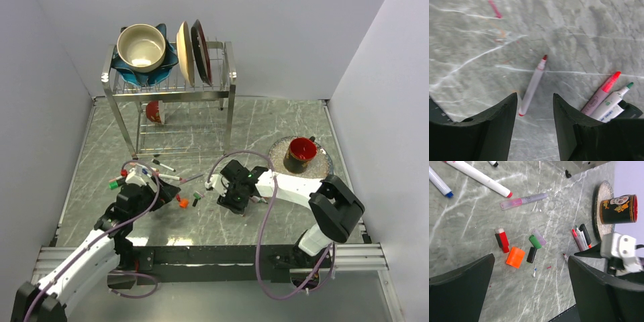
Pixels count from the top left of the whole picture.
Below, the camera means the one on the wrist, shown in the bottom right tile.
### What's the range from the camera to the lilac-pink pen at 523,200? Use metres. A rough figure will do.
0.23 metres.

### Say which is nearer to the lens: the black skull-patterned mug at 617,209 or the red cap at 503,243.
The red cap.

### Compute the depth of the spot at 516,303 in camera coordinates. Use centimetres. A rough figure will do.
24 centimetres.

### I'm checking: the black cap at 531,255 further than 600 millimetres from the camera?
Nope.

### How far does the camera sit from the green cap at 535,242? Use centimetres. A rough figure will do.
26 centimetres.

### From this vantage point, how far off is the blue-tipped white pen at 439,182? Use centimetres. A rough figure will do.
15 centimetres.

